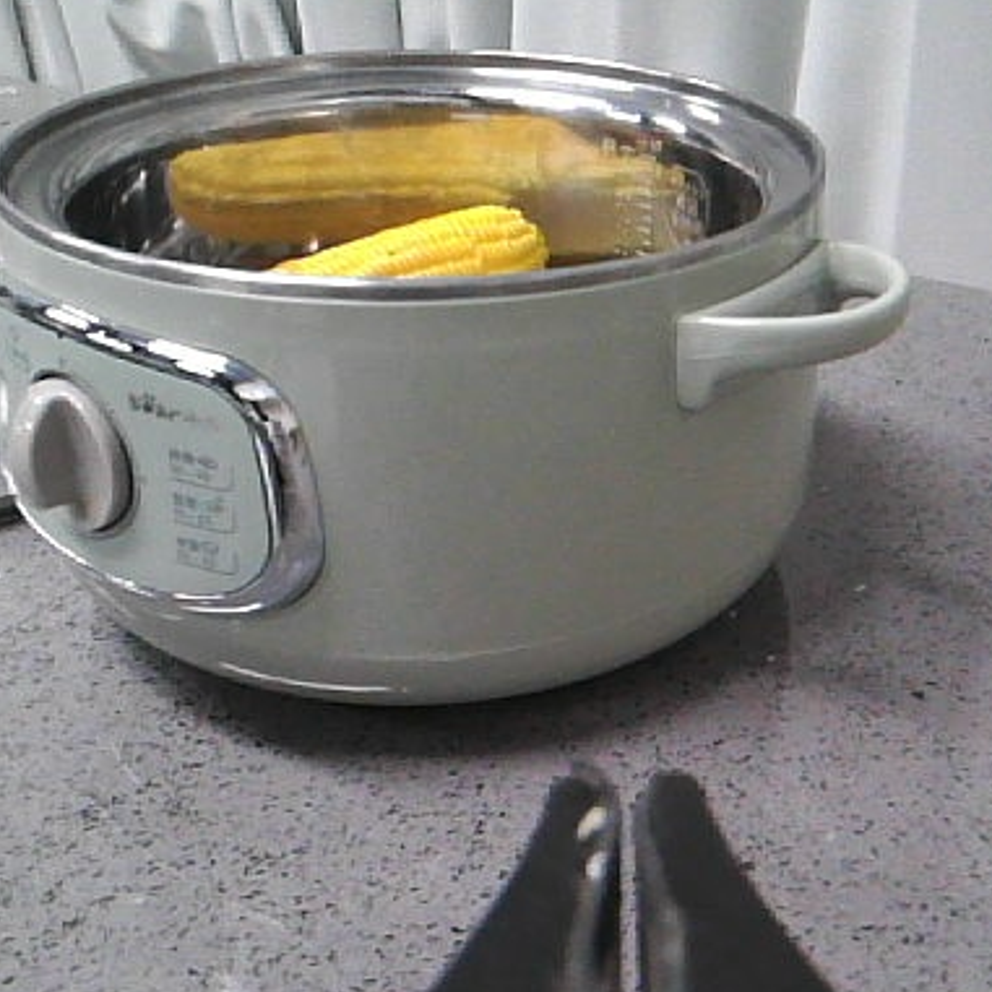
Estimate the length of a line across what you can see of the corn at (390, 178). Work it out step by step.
True size ≈ 17.3 cm
Endpoints: (170, 167), (690, 193)
Apparent size = √((690 - 170)² + (193 - 167)²) = 521 px
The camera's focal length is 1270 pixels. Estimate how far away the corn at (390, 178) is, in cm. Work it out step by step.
Distance from the camera = focal length · true size / apparent size = 1270 · 17.3 / 521 = 42.2 cm
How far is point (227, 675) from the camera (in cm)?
34.3
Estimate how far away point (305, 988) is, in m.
0.283
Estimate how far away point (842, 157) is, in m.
0.659
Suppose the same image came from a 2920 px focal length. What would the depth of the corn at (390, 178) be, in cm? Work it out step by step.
Distance from the camera = focal length · true size / apparent size = 2920 · 17.3 / 521 = 97.0 cm
